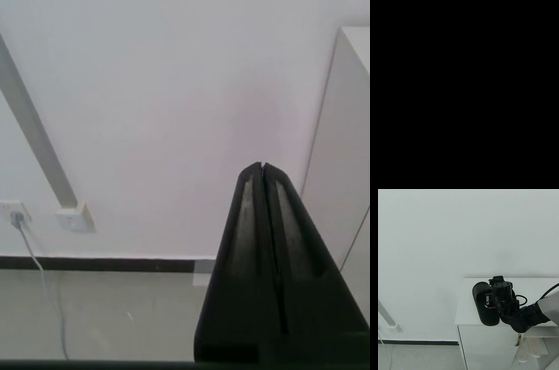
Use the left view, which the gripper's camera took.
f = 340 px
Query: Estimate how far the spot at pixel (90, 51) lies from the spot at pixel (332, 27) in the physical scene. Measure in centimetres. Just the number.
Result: 40.5
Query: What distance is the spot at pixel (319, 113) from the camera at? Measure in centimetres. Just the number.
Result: 62.7
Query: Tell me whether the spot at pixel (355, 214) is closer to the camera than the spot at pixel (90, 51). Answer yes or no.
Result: yes
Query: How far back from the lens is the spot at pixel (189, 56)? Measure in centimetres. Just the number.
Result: 58.6
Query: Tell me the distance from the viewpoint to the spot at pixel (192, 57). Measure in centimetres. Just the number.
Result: 58.7
